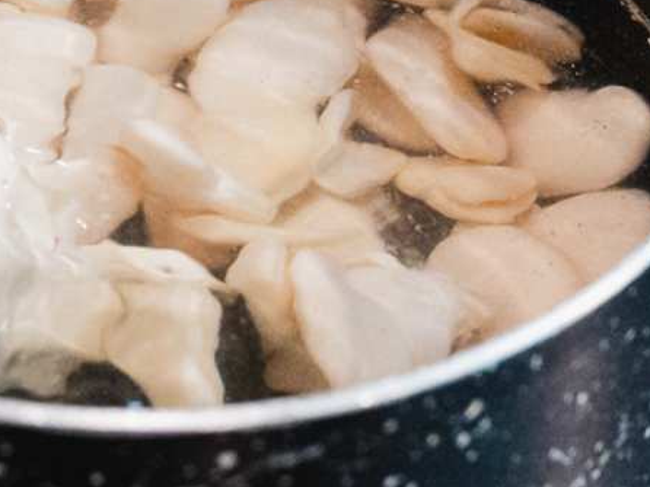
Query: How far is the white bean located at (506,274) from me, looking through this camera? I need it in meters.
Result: 0.416 meters.
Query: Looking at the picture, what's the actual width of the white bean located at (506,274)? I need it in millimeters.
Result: 16 millimeters.
